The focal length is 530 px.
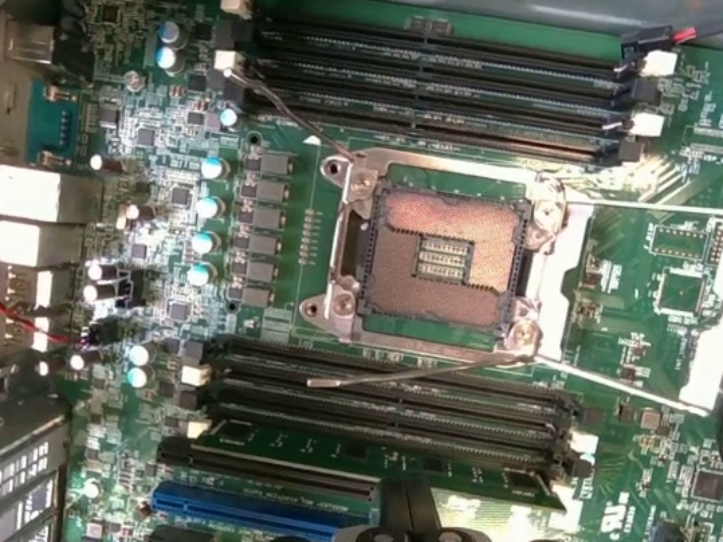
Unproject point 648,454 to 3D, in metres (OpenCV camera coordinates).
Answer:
(0.115, 0.073, 0.208)

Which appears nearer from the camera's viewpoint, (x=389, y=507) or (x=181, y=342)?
(x=389, y=507)

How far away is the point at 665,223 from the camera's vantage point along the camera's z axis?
0.201 metres

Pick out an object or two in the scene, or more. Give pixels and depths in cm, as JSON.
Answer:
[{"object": "green motherboard", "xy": [200, 298], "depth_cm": 21.4}]

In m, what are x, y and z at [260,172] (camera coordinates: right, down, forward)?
(-0.039, -0.038, 0.207)

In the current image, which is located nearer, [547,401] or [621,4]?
[621,4]

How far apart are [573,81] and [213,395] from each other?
18.0cm

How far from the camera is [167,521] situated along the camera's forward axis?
22.2 centimetres

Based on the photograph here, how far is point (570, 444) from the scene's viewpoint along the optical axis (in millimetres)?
194

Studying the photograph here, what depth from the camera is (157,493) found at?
0.212 metres

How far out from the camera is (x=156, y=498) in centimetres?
21.2

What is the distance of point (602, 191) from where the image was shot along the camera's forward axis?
0.660ft

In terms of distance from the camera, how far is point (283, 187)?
202mm

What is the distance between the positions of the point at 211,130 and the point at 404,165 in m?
0.077

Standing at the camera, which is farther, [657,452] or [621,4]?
[657,452]

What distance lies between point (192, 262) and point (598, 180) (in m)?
0.161

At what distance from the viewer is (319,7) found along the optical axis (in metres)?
0.201

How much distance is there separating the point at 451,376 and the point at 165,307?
119 mm
